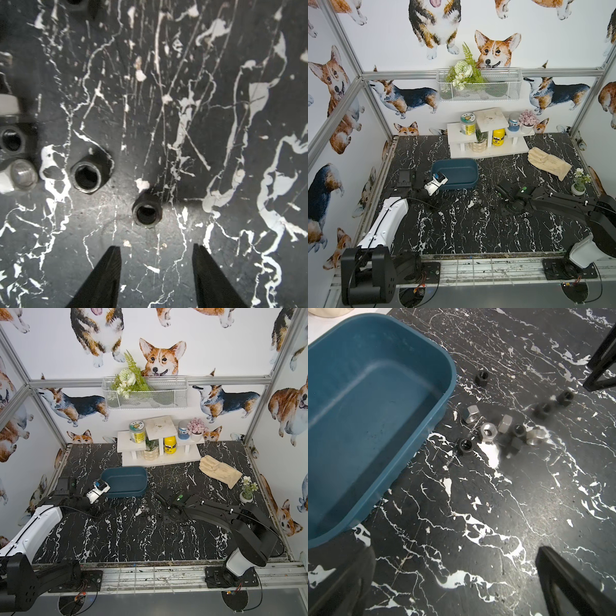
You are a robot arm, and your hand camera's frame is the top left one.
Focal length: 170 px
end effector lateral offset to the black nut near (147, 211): 8 millimetres to the left
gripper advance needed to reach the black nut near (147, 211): 38 millimetres
